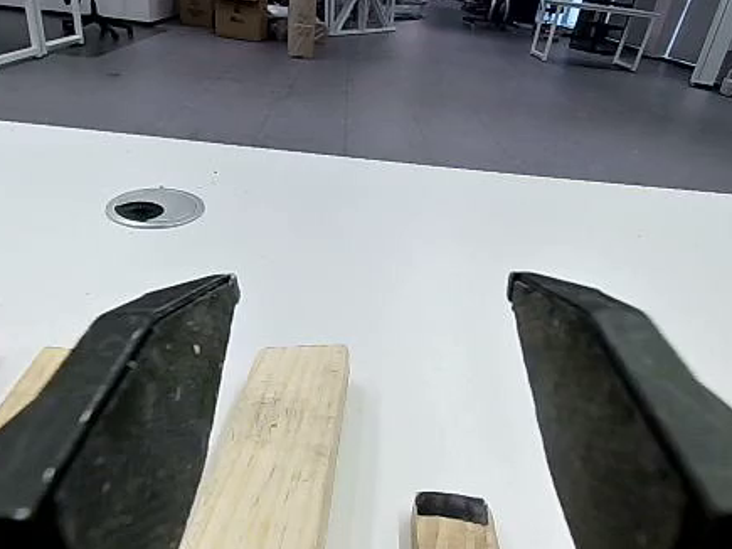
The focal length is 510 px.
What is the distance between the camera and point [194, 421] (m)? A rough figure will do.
Around 0.08m.
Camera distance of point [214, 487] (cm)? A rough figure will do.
15cm, roughly.
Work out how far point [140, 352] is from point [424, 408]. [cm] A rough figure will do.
Around 16cm.
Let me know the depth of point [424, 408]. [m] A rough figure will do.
Depth: 0.21m.
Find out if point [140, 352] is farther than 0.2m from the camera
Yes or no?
No
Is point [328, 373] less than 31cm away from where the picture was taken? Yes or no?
Yes
